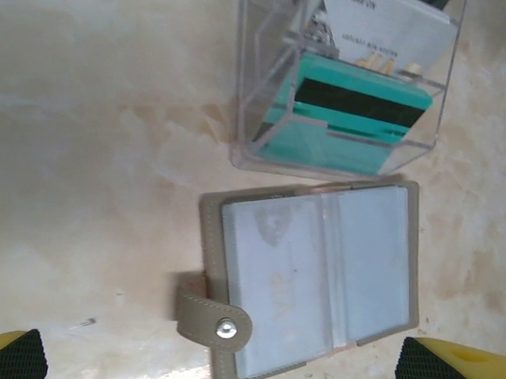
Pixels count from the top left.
Q: If the gripper moved a little to the left in this view, would it get closer to the credit cards near (360, 102)?
A: No.
Q: To set a sponge in the opposite half of the image from the credit cards near (360, 102), should the robot put it in the left or right half?
A: Left.
